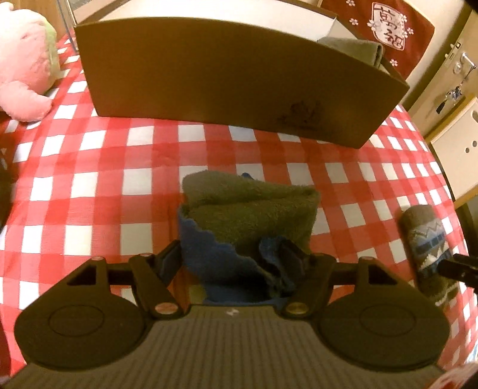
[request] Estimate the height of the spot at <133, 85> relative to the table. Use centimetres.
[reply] Approx. 4.6 centimeters.
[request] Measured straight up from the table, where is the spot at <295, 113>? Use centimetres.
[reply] Approx. 3.4 centimeters.
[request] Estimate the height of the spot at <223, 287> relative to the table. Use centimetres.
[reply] Approx. 3.2 centimeters.
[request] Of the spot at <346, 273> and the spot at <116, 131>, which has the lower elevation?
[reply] The spot at <116, 131>.
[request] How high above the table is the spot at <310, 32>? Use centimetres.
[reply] Approx. 5.6 centimeters.
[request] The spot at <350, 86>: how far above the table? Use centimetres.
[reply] Approx. 8.6 centimeters.
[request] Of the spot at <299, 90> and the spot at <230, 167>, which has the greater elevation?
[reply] The spot at <299, 90>.
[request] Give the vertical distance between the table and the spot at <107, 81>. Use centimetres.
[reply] Approx. 5.2 centimeters.
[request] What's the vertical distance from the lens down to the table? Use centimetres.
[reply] Approx. 17.6 centimeters.
